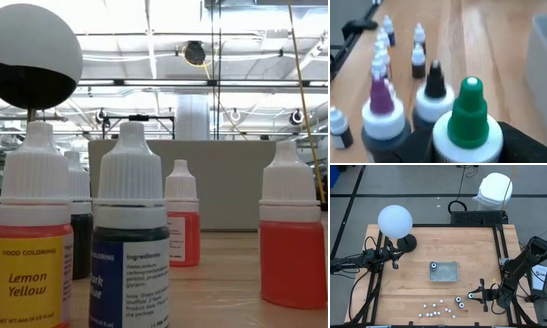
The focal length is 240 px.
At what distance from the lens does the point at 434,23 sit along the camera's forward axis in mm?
486

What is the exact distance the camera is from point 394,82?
1.104 ft

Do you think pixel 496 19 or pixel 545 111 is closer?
pixel 545 111

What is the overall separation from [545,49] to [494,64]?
12.0 centimetres

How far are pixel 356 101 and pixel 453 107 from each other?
24.2cm

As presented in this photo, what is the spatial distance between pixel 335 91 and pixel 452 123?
10.61 inches

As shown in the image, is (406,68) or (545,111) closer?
(545,111)

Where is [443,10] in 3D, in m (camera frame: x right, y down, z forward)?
(0.010, -0.152, 0.534)

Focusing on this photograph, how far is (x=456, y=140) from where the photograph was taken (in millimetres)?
88

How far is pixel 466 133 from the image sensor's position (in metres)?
0.085

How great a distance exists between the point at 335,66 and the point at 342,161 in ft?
0.571

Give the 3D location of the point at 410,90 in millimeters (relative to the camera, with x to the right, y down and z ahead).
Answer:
(-37, 12, 324)

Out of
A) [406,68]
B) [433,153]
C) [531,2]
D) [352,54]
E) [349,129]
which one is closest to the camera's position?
[433,153]

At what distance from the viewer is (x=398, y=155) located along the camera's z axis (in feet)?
0.238

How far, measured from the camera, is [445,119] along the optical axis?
98 mm

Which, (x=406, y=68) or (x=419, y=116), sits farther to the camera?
(x=406, y=68)

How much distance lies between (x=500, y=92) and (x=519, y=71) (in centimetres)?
5.9

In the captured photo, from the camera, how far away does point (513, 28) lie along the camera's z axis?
0.473m

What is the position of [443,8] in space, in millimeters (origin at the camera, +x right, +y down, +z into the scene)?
(12, -161, 546)

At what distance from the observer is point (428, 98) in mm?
168

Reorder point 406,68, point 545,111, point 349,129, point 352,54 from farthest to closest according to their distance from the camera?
1. point 352,54
2. point 406,68
3. point 545,111
4. point 349,129

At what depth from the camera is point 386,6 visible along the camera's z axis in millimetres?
553

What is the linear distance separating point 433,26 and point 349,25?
0.158 meters
